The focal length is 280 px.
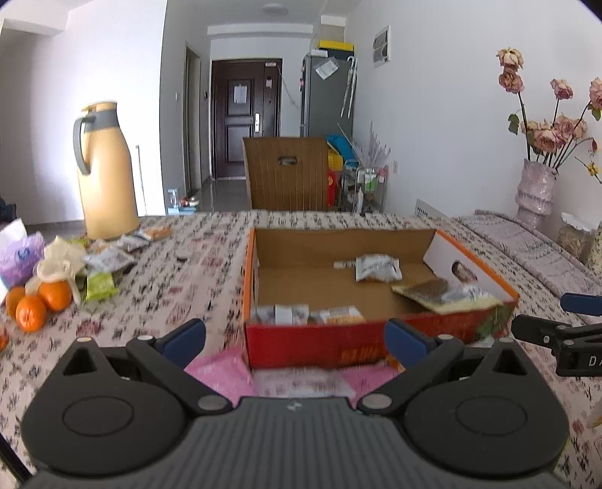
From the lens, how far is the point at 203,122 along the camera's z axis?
12.423ft

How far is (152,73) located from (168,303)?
2709mm

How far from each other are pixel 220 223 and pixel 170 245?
0.482ft

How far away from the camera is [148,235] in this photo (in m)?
0.542

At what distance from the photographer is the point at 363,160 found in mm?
2370

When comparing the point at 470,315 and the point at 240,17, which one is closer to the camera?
the point at 470,315

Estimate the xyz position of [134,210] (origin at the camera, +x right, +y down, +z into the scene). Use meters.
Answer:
(-0.382, -0.098, 0.582)

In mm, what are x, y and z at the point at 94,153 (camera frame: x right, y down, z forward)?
(-427, -209, 456)

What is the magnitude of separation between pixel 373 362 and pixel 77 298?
1.360 ft

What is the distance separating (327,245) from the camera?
1.495 ft

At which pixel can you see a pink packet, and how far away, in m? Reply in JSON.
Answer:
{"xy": [222, 372], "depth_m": 0.236}

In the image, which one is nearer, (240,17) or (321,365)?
(321,365)

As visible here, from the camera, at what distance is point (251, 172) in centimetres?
115.0

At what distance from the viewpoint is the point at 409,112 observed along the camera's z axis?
1610 millimetres

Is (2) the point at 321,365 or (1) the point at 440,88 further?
(1) the point at 440,88

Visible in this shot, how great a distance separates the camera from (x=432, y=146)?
1403 mm

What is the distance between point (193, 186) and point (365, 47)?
9.290ft

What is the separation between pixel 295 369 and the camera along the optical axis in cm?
25.4
